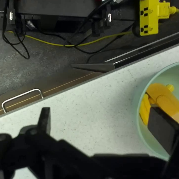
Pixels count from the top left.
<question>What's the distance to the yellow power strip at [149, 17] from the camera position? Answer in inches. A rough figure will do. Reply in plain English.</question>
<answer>From the viewpoint of this photo, the yellow power strip at [149, 17] is 19 inches away.</answer>
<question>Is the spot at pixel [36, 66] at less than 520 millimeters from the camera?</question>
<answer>No</answer>
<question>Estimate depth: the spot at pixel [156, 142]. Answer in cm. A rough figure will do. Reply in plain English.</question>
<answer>From the viewpoint of this photo, the spot at pixel [156, 142] is 36 centimeters away.</answer>
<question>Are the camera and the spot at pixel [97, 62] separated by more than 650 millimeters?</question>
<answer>Yes</answer>
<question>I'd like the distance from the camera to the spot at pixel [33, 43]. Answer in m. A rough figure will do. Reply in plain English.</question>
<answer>The spot at pixel [33, 43] lies at roughly 1.19 meters from the camera.</answer>
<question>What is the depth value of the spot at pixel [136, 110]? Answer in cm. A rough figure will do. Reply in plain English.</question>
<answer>In this image, the depth of the spot at pixel [136, 110] is roughly 32 centimeters.</answer>
